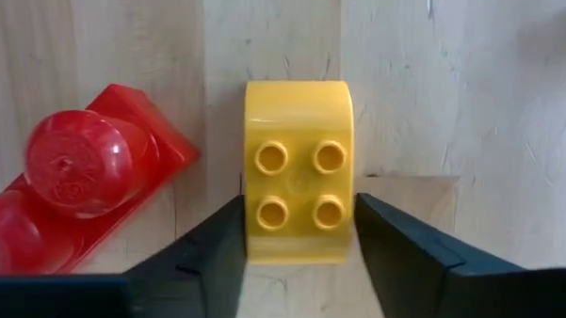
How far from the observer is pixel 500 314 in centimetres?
4.7

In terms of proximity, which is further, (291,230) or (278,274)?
(278,274)

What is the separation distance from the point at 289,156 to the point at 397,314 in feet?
0.164

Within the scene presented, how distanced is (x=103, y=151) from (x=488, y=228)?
0.129 meters

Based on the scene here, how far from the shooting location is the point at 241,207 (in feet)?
0.306

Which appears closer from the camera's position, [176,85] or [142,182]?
[142,182]

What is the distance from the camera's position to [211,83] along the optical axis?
0.344 ft

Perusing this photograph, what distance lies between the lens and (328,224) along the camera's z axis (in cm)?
9.1

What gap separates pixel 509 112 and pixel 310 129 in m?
0.076

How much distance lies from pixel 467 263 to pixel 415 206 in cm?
5.3

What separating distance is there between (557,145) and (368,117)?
2.74 inches

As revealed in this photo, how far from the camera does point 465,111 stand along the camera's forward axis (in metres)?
0.108

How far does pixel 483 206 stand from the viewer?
0.370 feet

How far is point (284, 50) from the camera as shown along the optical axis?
0.342 ft

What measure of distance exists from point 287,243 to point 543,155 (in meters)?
0.098

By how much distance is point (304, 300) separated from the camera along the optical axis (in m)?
0.115

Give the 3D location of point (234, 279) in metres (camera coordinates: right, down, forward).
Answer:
(-0.013, 0.032, 0.082)

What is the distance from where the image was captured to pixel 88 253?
0.092m

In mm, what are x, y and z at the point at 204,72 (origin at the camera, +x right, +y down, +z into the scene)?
(-27, -29, 104)

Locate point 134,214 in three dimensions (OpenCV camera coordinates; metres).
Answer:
(-0.048, 0.018, 0.099)
